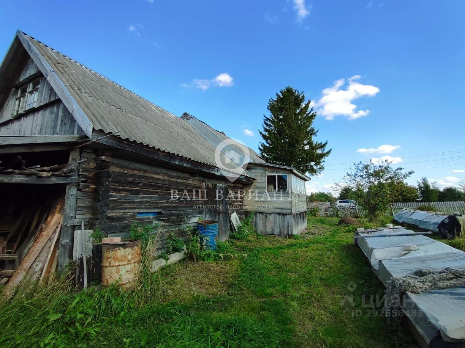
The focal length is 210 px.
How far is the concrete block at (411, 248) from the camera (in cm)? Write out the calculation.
Endpoints: (401, 248), (419, 247)
Actual size: about 32.5 cm
Size in pixels = sqrt((419 - 401)^2 + (248 - 247)^2) = 18 px
Distance from the camera = focal length * actual size / size in pixels = 210 * 32.5 / 18 = 379.2 cm
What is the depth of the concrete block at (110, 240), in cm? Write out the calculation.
Endpoints: (101, 240), (121, 239)
Actual size: about 33.9 cm
Size in pixels = sqrt((121 - 101)^2 + (240 - 239)^2) = 20 px
Distance from the camera = focal length * actual size / size in pixels = 210 * 33.9 / 20 = 355.9 cm
